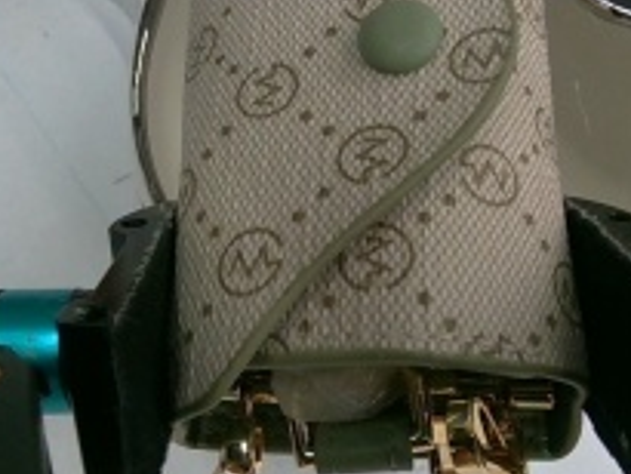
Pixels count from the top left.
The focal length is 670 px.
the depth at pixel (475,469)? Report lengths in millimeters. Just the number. 89
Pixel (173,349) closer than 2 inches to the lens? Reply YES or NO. NO.
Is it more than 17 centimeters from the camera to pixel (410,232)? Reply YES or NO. NO.
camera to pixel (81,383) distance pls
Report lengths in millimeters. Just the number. 75
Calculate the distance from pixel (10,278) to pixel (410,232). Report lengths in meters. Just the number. 0.152
